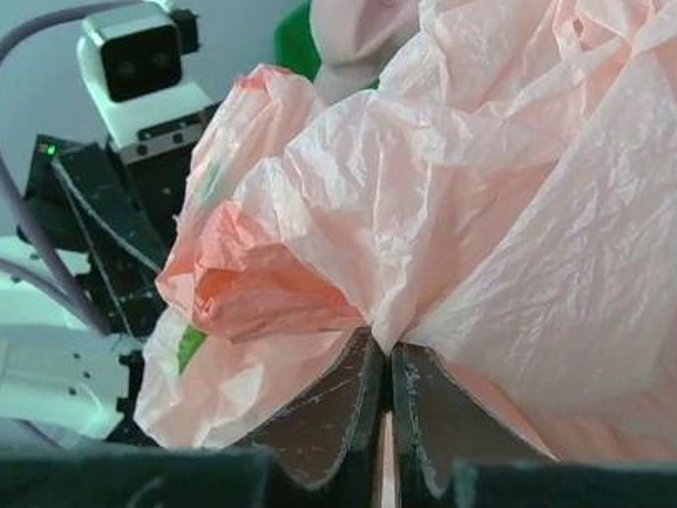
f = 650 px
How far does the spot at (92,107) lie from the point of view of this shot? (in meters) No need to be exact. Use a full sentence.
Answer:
Relative to the camera, the spot at (92,107) sits at a depth of 0.83 metres.
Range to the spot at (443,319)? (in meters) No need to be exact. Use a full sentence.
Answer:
The camera is separated from the spot at (443,319) by 0.13 metres.
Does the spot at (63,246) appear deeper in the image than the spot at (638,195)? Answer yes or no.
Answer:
yes
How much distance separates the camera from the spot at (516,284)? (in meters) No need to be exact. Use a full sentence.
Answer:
From the lens, the spot at (516,284) is about 0.13 metres away.
